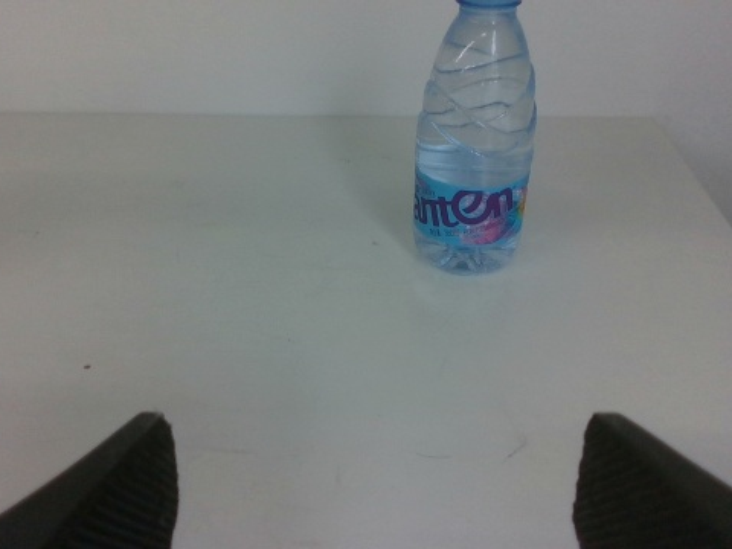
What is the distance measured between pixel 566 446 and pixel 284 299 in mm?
172

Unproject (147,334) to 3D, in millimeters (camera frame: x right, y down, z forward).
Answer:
(-118, 32, 368)

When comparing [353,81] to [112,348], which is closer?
[112,348]

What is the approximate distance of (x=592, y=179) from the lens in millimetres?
512

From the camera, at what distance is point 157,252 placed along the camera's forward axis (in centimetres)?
43.4

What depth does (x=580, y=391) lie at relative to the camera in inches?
13.07

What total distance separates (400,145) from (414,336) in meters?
0.24

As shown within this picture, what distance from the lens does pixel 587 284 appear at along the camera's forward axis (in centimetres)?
40.4

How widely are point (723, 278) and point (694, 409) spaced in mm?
120

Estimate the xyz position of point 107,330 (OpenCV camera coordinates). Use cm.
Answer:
(-14.0, 3.0, 37.1)

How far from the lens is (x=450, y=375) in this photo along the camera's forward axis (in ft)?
1.12

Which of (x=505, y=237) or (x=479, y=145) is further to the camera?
(x=505, y=237)

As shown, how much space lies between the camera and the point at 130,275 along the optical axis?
41.3 cm

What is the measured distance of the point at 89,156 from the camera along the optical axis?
551 millimetres

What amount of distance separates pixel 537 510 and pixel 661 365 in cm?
11.5

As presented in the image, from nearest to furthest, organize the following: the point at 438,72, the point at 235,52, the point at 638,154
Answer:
the point at 438,72
the point at 638,154
the point at 235,52

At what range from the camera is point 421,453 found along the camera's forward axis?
30.1cm
